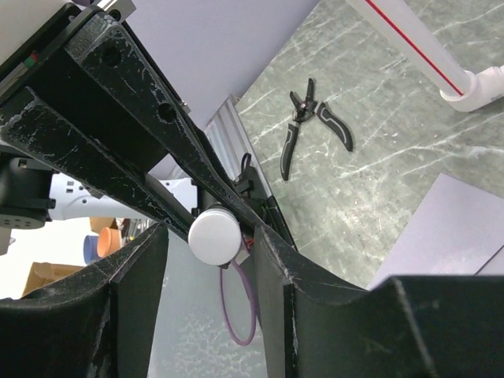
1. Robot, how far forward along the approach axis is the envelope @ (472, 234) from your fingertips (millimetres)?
111 mm.
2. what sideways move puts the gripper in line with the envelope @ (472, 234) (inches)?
Right: 10.4 in.
